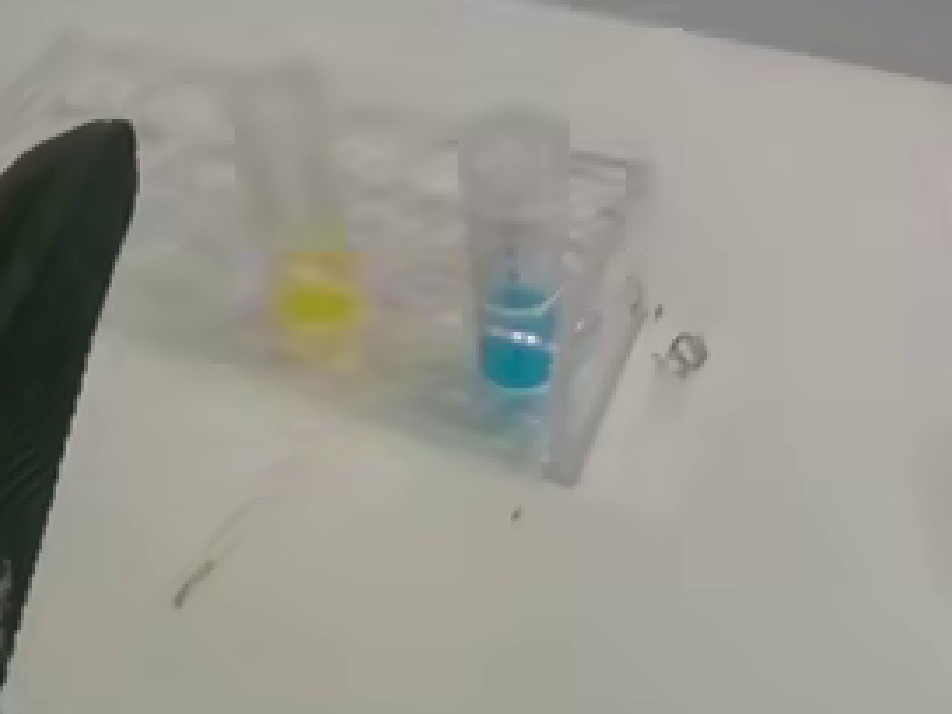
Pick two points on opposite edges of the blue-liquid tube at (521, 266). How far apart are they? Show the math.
Actual span ≈ 2.7 cm
Opposite edges: (474, 266), (561, 266)
Span in pixels = 561 − 474 = 87 px
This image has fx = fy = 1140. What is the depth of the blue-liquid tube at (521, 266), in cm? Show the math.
Distance = focal length × actual span / span in pixels = 1140 × 2.7 / 87 = 35.4 cm
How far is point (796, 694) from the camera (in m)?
0.320
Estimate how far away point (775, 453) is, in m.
0.376
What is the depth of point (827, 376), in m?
0.397
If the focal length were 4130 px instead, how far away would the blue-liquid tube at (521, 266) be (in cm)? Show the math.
Distance = focal length × actual span / span in pixels = 4130 × 2.7 / 87 = 128.2 cm
